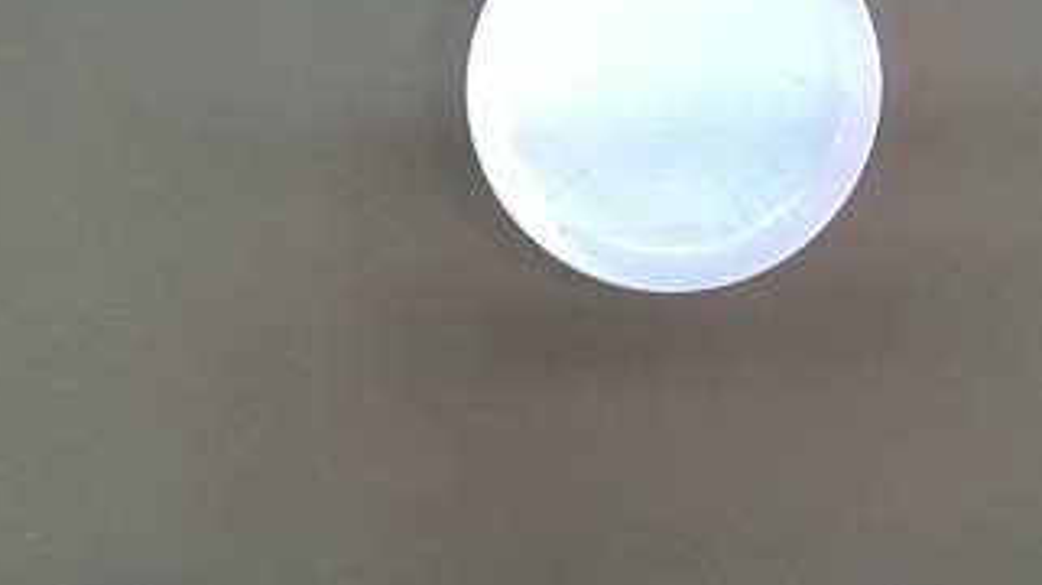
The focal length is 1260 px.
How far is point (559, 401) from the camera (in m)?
0.608
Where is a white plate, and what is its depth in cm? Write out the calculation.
Location: (673, 63)
Edge pixels: (469, 87), (881, 87)
Size in pixels = 881 − 469 = 412 px
Real size ≈ 18.4 cm
Depth = focal length × real size / size in pixels = 1260 × 18.4 / 412 = 56.3 cm
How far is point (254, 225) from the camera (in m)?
0.590
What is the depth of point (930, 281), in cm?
59.4
